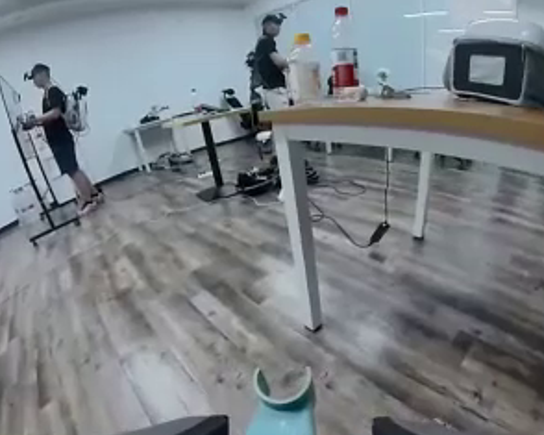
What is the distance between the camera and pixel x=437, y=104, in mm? 475 mm or so.
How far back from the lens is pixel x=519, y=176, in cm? I'd estimate 238.6 cm.
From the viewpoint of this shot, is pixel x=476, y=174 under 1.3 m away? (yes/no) no
